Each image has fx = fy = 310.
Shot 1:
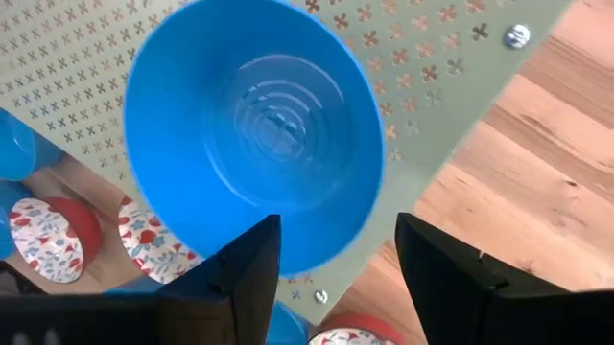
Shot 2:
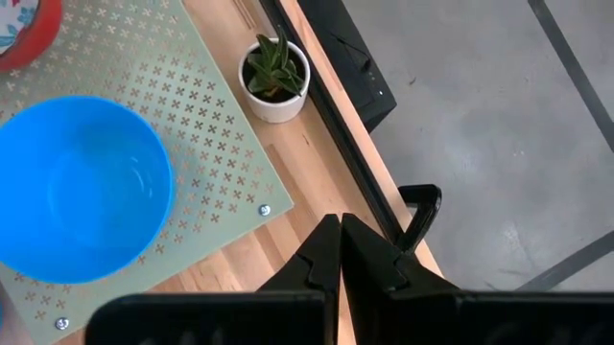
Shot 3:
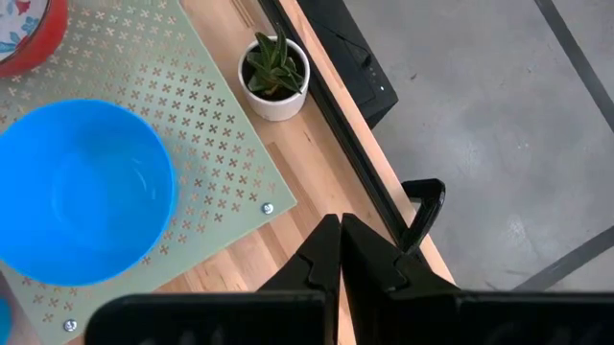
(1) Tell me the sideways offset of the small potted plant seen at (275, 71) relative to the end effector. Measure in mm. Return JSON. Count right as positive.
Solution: {"right_mm": -49}
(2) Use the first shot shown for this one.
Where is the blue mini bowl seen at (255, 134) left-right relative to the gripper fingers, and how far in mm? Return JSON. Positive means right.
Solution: {"right_mm": -43}
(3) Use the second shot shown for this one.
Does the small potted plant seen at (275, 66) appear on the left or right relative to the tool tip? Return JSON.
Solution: {"answer": "left"}
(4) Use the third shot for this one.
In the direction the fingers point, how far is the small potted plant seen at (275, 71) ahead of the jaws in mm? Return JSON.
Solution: {"answer_mm": 238}
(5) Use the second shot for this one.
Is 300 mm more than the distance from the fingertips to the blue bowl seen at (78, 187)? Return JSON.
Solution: {"answer": true}
